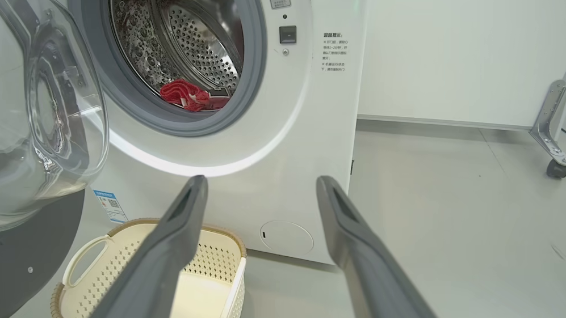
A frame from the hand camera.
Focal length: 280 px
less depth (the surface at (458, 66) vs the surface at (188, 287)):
surface at (188, 287)
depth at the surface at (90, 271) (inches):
16.7
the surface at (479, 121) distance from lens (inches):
35.9
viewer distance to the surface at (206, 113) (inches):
18.6
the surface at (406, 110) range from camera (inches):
37.1
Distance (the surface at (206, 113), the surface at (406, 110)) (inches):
27.9
